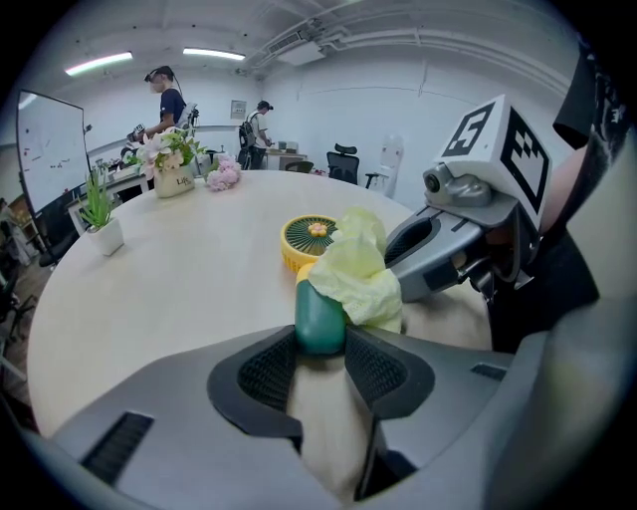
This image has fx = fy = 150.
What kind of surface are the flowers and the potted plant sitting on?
They are on a large, pale table with a rounded edge.
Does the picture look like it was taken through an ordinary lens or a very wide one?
It looks like a very wide fisheye lens, with curved lines and dark corners.
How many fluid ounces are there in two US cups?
There are 16 US fluid ounces in two US cups.
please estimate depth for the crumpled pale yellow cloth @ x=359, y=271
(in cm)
10.0
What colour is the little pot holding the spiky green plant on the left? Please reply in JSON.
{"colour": "white"}
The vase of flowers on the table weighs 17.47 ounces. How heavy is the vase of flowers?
The vase of flowers weighs 17.47 ounces.
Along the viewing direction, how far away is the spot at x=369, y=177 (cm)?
202.5
